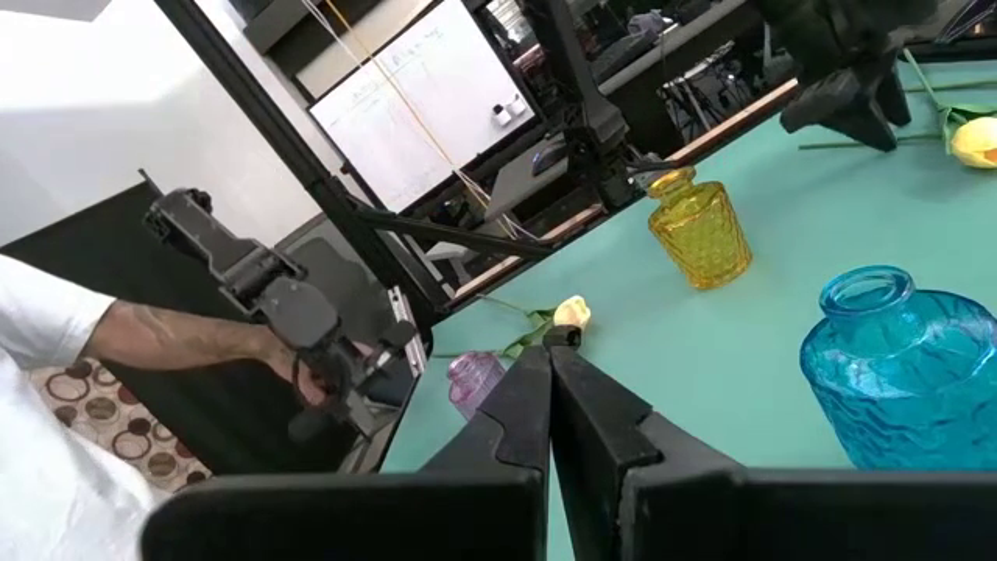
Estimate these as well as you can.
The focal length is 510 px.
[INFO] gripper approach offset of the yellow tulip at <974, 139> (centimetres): 27.4
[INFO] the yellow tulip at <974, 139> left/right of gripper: right
